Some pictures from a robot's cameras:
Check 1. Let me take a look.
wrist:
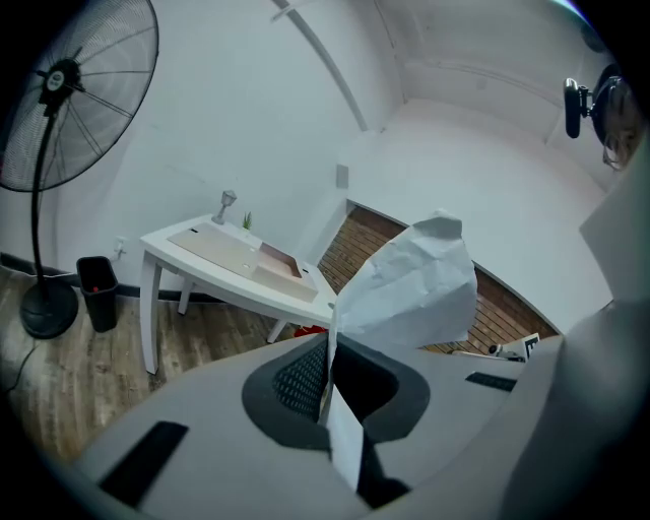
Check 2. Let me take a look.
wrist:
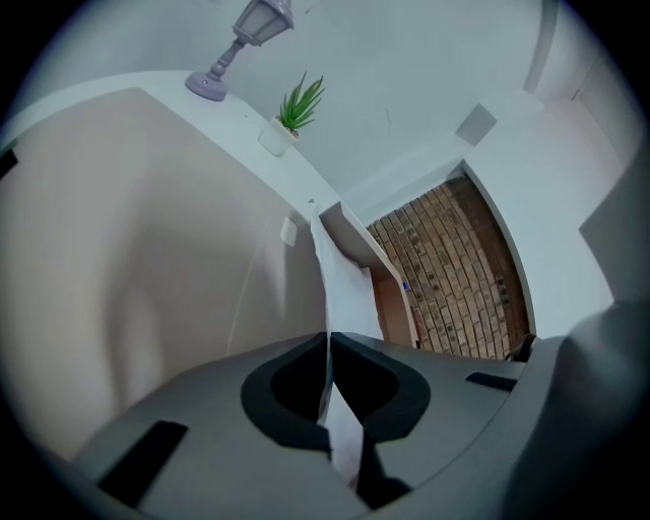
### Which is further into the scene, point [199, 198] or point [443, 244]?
Point [443, 244]

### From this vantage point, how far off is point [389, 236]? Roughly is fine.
97 cm

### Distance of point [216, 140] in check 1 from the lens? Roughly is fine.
59 cm

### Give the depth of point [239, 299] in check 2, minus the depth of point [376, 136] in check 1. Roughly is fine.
-118 cm

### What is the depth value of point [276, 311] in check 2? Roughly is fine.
11 cm

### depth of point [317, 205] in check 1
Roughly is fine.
136 cm

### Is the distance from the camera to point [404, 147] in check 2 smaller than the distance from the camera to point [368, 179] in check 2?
Yep

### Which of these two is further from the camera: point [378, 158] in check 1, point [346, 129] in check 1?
Point [378, 158] in check 1

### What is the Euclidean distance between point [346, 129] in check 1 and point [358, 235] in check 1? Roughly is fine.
97 cm

